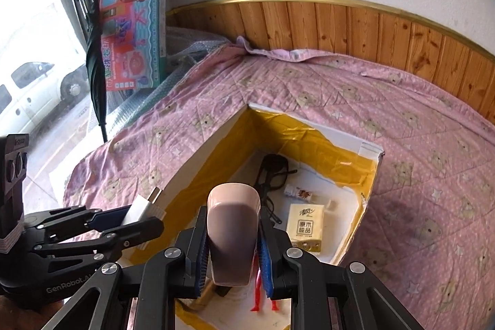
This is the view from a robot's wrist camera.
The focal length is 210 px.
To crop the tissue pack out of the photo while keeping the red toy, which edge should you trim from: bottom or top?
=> Top.
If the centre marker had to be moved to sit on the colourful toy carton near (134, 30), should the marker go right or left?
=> Left.
